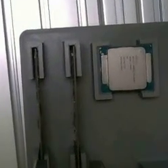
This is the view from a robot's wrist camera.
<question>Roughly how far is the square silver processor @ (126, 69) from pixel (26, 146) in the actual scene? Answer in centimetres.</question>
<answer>About 12.9 cm.</answer>
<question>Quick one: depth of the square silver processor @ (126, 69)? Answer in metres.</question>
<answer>About 0.271 m.</answer>
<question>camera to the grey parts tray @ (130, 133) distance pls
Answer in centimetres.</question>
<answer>About 29.0 cm.</answer>
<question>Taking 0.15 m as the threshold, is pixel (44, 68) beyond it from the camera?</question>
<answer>Yep.</answer>
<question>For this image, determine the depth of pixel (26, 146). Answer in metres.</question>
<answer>About 0.277 m.</answer>
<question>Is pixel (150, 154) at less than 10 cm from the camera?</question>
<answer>Nope.</answer>
